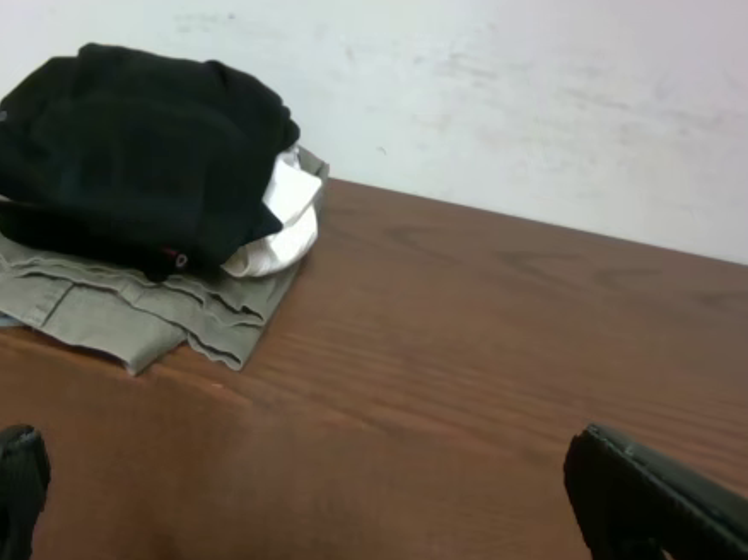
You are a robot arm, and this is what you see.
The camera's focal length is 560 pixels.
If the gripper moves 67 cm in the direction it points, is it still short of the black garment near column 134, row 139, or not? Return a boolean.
false
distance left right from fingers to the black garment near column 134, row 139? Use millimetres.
left 113 mm
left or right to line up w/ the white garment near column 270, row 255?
left
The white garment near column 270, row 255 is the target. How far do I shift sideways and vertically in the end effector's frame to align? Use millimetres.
left 29 mm, down 91 mm
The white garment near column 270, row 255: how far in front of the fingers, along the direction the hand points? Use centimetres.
roughly 27 cm
